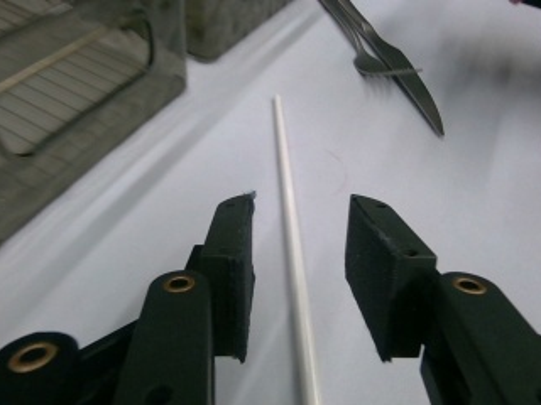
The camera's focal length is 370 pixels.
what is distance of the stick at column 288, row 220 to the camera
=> 17.9cm
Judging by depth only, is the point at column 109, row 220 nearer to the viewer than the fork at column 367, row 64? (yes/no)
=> Yes
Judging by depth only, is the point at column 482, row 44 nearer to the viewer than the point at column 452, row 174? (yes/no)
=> No
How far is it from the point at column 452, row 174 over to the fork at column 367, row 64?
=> 10.6cm
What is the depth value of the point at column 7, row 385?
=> 4.9cm
